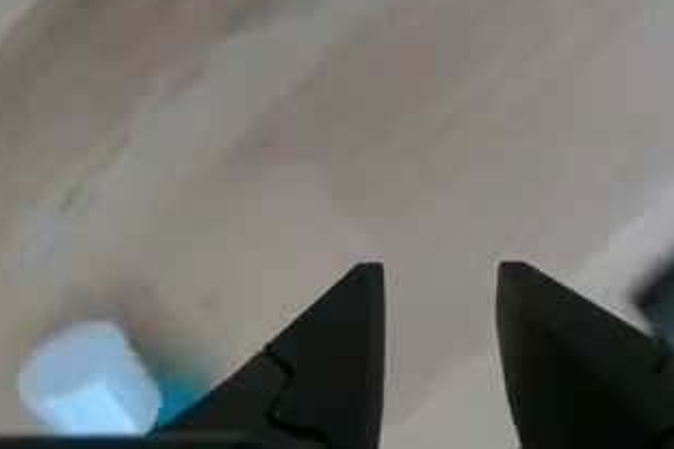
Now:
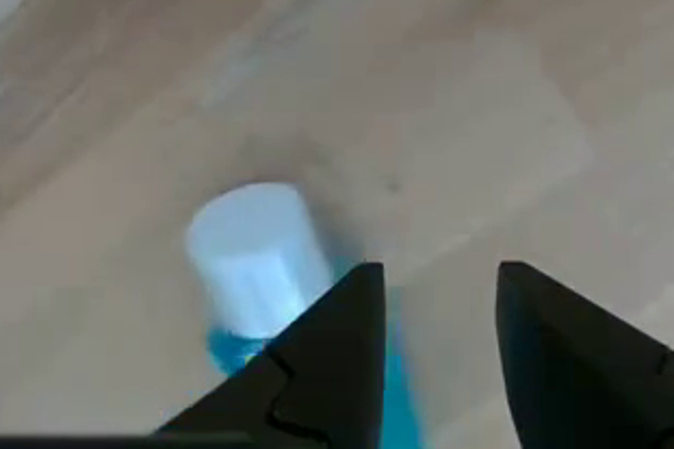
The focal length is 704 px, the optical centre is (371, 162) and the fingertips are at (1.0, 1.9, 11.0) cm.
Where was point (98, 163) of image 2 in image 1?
out of view
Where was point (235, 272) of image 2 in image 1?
[70, 408]
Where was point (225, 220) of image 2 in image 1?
[54, 361]
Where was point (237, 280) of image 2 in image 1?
[70, 412]
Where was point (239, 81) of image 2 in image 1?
[54, 238]
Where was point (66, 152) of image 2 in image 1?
out of view
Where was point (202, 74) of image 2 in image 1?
[18, 236]
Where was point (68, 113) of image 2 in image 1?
out of view
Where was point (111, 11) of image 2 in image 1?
out of view
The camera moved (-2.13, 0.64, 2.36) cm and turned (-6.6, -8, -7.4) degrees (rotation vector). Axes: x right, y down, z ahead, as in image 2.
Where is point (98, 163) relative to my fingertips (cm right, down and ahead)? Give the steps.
Same point in image 1: out of view, so can't triangulate
Depth by eye ~ 13.8 cm
Right of the camera = (x - centre x) * depth / focal length = (98 - 371) * 13.8 / 704 = -5.4 cm
Down from the camera = (y - centre y) * depth / focal length = (163 - 162) * 13.8 / 704 = 0.0 cm
From the fingertips = (right, down, depth) - fingertips = (-5.4, 0.0, 13.8) - (1.0, 1.9, 11.0) = (-6.4, -1.9, 2.8) cm
Between the fingers? no
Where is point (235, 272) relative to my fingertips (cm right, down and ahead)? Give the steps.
Same point in image 1: (70, 408)
Lens distortion: small
Without the rotation = (70, 408) rotated by (6.6, 8, 7.4) degrees = (166, 280)
Parallax in x = 166 - 235 = -69 px
Pixels from centre = 166 - 371 = -205 px
Depth = (focal length * move right - pixels from centre * move ahead) / parallax = (704 * (-2.13) - (-205) * 2.36) / (-69) = (-1499.52 - (-483.8)) / (-69) = -1015.72 / (-69) = 14.7 cm
Right of the camera = (x - centre x) * depth / focal length = (235 - 371) * 14.7 / 704 = -2.8 cm
Down from the camera = (y - centre y) * depth / focal length = (272 - 162) * 14.7 / 704 = 2.3 cm
From the fingertips = (right, down, depth) - fingertips = (-2.8, 2.3, 14.7) - (1.0, 1.9, 11.0) = (-3.8, 0.4, 3.7) cm
Between the fingers? no
